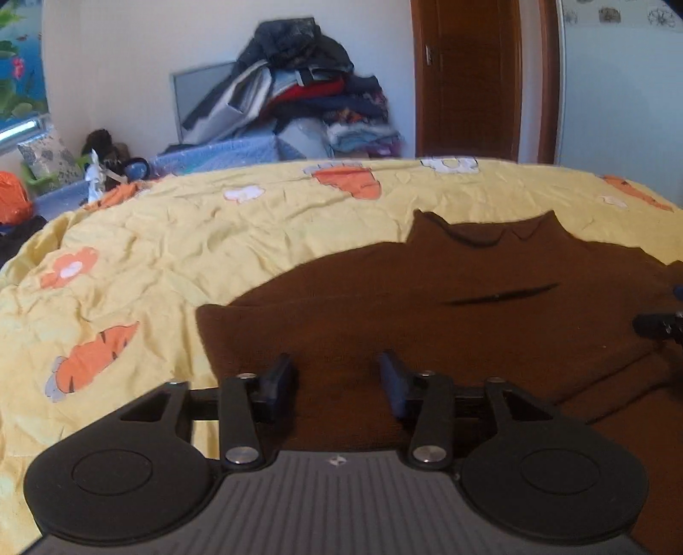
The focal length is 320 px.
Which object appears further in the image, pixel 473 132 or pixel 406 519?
pixel 473 132

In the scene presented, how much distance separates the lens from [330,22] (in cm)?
170.8

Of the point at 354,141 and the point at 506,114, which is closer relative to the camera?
the point at 354,141

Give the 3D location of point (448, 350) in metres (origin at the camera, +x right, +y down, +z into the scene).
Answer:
(0.060, 0.035, 0.163)

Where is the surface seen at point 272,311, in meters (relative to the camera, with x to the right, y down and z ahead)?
(-0.039, 0.015, 0.192)

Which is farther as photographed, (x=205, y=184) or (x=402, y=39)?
(x=402, y=39)

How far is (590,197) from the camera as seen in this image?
380 millimetres

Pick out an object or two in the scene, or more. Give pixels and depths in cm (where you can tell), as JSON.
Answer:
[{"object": "orange bag", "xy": [13, 203]}, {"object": "wooden door", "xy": [474, 81], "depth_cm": 197.1}, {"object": "brown knit sweater", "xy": [470, 316], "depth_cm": 18.4}, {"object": "yellow bedspread", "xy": [179, 239], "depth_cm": 31.9}]

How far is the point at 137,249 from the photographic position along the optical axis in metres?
0.32

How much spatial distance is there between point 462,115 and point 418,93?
1.344ft

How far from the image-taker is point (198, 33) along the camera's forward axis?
1.69 meters

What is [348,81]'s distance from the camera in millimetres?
1710

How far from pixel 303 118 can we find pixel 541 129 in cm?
131.9

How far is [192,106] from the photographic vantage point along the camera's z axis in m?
2.01

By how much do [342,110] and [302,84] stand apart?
12.16 inches

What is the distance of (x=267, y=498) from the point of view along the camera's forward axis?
0.05 m

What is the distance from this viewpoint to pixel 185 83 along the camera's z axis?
6.231ft

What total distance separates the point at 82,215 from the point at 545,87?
1.72 metres
